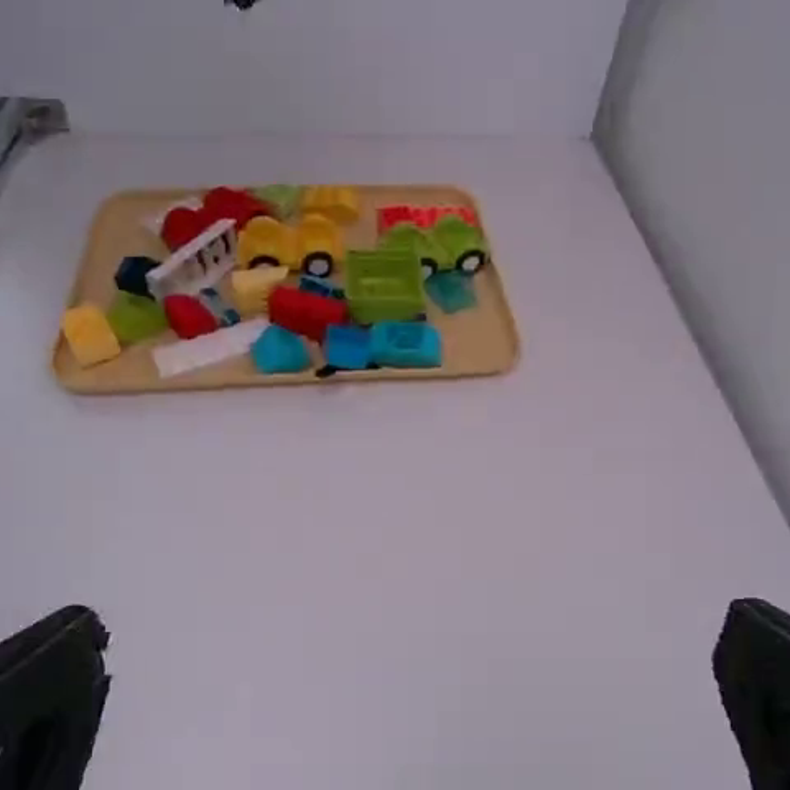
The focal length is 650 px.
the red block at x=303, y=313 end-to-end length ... 6.2 cm.
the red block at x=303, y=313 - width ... 3.4 cm.
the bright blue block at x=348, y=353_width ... 3.6 cm.
